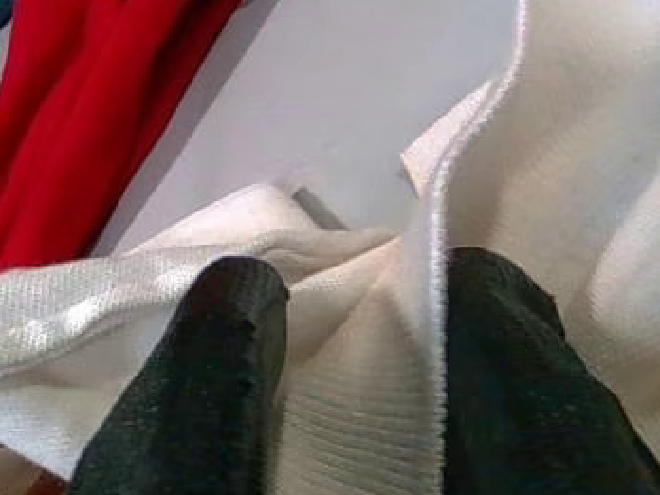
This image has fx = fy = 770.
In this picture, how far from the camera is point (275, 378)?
It's roughly 3.0 in from the lens.
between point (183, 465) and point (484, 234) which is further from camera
It would be point (484, 234).
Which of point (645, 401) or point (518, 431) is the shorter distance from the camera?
That's point (518, 431).
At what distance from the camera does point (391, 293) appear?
It's roughly 3.7 in from the lens.
